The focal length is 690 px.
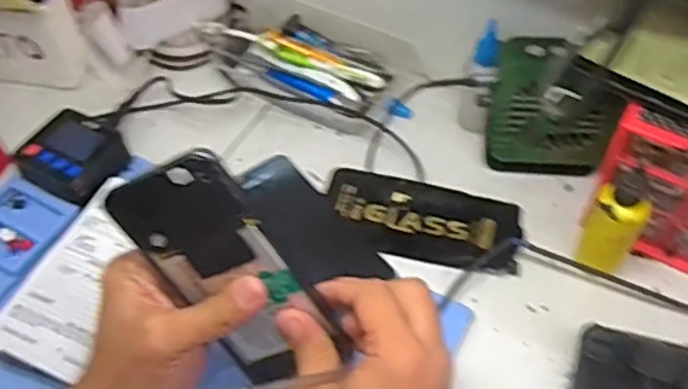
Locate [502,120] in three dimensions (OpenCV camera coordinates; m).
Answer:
(0.125, -0.058, 0.543)

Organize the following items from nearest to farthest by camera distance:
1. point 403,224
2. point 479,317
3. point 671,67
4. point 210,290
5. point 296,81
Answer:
1. point 210,290
2. point 671,67
3. point 479,317
4. point 403,224
5. point 296,81

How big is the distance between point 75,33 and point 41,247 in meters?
0.208

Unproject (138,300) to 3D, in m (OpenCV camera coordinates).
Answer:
(-0.115, 0.059, 0.390)

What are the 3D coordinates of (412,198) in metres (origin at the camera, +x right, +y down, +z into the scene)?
(0.056, 0.003, 0.567)

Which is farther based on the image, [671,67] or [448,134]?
[448,134]

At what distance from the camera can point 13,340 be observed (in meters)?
0.489

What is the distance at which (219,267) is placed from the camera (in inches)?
15.27

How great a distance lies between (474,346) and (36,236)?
0.350m

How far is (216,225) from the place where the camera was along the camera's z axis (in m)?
0.374

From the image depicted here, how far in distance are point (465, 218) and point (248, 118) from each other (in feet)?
0.703

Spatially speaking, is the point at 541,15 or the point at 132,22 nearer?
the point at 541,15

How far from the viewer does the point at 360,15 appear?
0.655m

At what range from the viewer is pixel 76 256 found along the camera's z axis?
20.59 inches

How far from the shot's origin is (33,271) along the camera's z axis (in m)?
0.516

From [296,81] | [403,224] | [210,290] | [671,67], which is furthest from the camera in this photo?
[296,81]

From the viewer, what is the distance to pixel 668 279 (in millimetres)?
516

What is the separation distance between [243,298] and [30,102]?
1.242 feet

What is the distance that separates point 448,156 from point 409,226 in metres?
0.082

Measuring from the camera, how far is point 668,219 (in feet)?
1.631

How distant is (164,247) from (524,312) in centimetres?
27.2

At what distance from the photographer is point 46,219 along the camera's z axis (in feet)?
1.827
